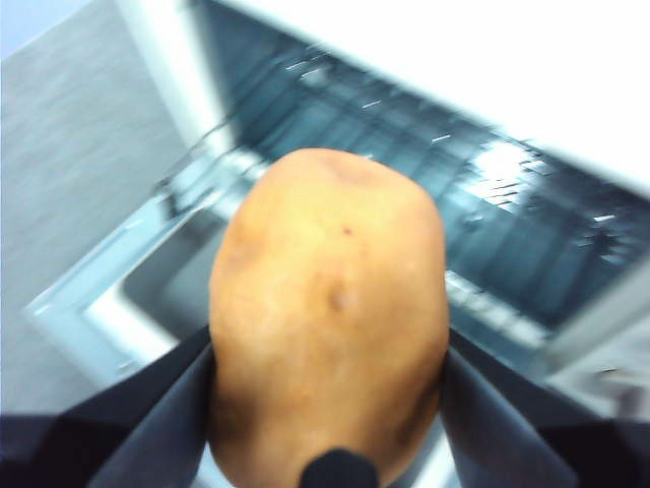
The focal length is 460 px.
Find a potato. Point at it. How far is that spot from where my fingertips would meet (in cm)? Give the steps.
Where the fingertips would meet: at (332, 330), depth ~ 13.4 cm
Potato: at (330, 332), depth ~ 8.7 cm
Forward = object depth - fingertip depth = 8.7 - 13.4 = -4.7 cm
Right of the fingertips ~ 0.0 cm
Down from the fingertips ~ -0.9 cm
Distance = sqrt(forward**2 + right**2 + down**2) = sqrt((-4.7)**2 + 0.0**2 + (-0.9)**2) = 4.8 cm
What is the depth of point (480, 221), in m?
0.31
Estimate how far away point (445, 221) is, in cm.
31.2
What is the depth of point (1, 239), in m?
0.38
